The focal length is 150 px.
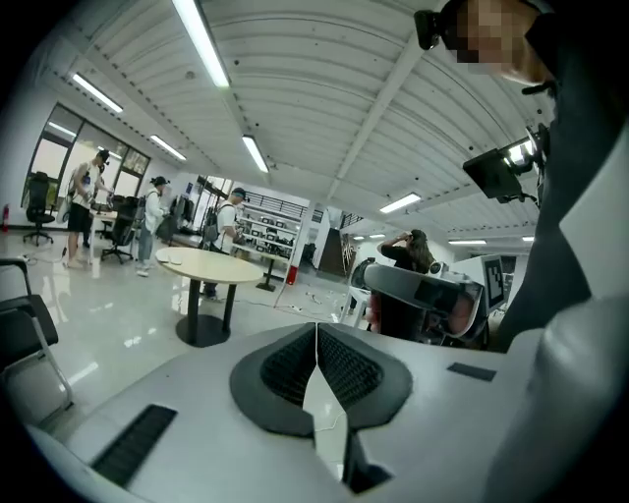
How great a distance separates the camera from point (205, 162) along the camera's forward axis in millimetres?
3544

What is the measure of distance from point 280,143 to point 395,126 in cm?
209.9

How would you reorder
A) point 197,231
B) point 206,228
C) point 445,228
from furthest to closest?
point 197,231 → point 445,228 → point 206,228

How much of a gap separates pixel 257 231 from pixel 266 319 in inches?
111.22

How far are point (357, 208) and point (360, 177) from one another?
5.707 feet

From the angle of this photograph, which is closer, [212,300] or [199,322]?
[199,322]

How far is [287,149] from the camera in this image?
8.876 feet

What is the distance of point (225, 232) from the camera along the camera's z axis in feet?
5.904

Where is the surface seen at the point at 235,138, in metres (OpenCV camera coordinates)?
(-1.716, -2.382, 2.476)

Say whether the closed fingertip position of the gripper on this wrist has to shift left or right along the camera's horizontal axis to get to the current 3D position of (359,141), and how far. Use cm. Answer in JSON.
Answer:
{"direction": "right", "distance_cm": 58.3}

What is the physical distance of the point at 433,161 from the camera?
172.9cm

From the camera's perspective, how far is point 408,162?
6.625ft

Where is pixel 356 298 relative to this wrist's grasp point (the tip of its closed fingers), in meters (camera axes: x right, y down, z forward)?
(0.456, 0.508, 1.550)

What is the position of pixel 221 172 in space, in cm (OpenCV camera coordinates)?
(-330.2, -271.9, 432.4)

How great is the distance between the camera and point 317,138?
2148 mm

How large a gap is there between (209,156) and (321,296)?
5239mm

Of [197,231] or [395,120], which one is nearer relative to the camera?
[395,120]

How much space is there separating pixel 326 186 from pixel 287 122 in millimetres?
2221

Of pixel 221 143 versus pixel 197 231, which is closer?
pixel 221 143

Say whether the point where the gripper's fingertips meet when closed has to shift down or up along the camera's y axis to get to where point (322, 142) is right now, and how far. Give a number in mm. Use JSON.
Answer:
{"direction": "up", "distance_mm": 1918}

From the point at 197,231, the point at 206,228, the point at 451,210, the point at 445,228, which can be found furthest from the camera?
the point at 197,231

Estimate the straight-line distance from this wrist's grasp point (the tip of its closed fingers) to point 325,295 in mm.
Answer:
4054

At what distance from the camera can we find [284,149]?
271.3cm

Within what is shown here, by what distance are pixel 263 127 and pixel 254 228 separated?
2.692m

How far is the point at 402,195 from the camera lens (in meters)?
3.160

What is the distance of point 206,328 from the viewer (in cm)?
126.0

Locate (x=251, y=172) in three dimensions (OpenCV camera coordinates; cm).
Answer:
(-209.9, -250.7, 423.9)
